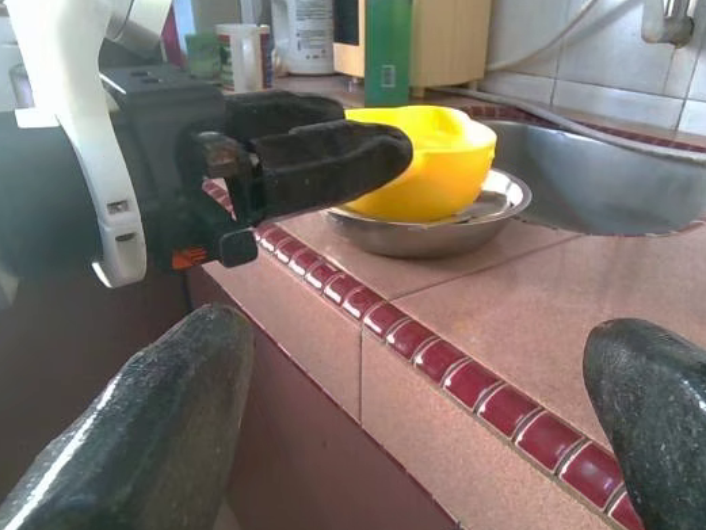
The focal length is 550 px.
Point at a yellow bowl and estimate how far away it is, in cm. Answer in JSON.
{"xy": [450, 159], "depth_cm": 28.6}
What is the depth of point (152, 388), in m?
0.067
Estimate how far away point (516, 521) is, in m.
0.203
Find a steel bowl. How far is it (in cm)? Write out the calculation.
Location: (454, 235)
Opposite edges: (350, 242), (530, 198)
Size in the image = √((530 − 350)² + (242 − 198)²) = 185 px
Physical size ≈ 10.8 cm
Depth = focal length × physical size ÷ size in the image = 550 × 10.8 ÷ 185 = 32.1 cm
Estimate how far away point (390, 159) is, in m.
0.224
